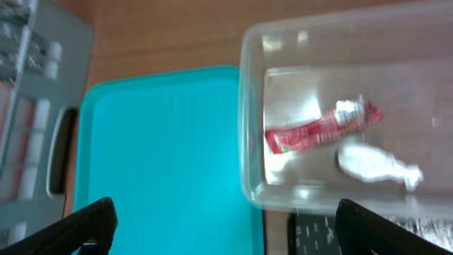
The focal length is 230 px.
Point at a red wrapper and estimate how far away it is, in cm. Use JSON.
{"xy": [328, 134], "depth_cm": 26.4}
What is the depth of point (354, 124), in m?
0.251
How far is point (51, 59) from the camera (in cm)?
36.8
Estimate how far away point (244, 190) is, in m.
0.220
